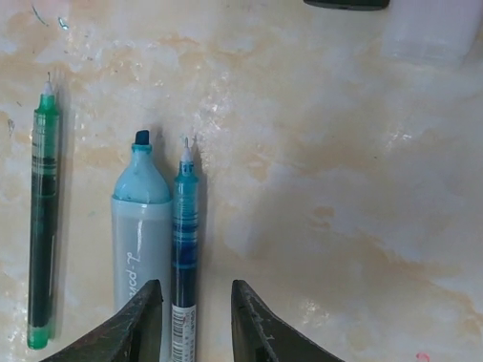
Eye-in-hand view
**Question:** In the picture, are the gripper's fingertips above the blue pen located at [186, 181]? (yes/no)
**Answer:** No.

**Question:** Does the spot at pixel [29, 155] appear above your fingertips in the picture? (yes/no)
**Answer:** Yes.

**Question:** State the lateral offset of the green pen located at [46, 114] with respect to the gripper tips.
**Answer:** Left: 2.3in.

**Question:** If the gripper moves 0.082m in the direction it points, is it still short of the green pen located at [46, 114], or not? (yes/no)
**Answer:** No.

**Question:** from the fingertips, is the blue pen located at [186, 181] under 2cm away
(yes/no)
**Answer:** No.

